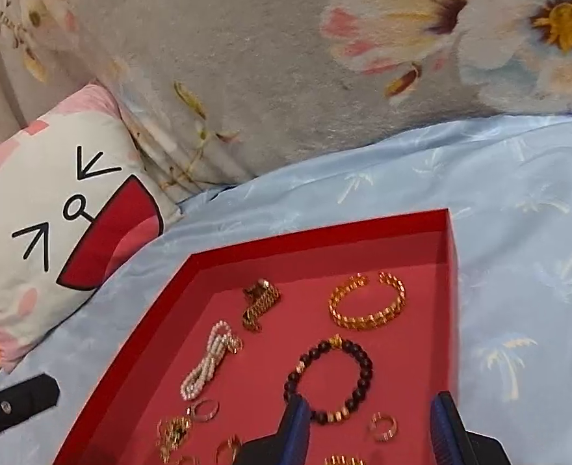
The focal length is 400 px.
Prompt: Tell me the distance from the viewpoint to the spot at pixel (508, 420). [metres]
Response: About 0.169 metres.

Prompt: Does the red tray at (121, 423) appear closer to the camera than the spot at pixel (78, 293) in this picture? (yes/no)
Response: Yes.

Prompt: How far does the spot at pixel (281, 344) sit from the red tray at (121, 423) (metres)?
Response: About 0.142 metres.

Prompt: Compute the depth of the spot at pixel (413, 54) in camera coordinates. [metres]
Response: About 0.412 metres.

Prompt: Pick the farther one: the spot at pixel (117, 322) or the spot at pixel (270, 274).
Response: The spot at pixel (117, 322).

